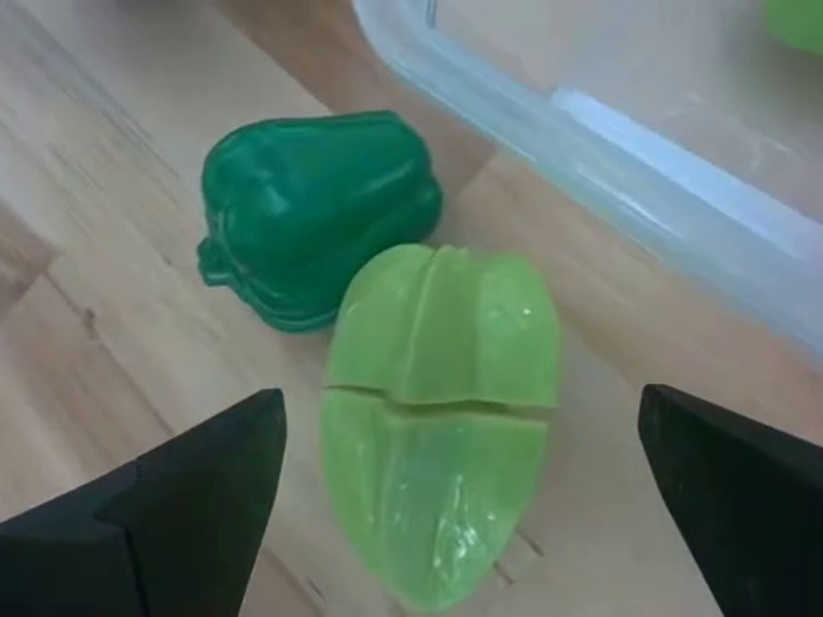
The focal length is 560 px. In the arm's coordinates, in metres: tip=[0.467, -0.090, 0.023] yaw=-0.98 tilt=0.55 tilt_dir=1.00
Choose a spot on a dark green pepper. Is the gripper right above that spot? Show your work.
Dark green pepper: at (319, 187)
Going straight down, the gripper lands at: (466, 405)
Error right in the picture ≈ -0.031 m
Error up in the picture ≈ 0.046 m
Picture right, in the arm's axes = (cos(yaw), sin(yaw)) = (cos(-0.98), sin(-0.98)) = (0.557, -0.830)
Picture up, in the arm's axes = (-sin(yaw), cos(yaw)) = (0.830, 0.557)
Move = error right × picture right + error up × picture up = -0.031 × (0.557, -0.830) + 0.046 × (0.830, 0.557) = (0.021, 0.051) m
Target = tip + move = (0.467, -0.090) + (0.021, 0.051) = (0.488, -0.039) m
Distance to move = √(0.021² + 0.051²) = 0.055 m
Lined up (within 0.02 m)? 0.055 ≥ 0.02, so no
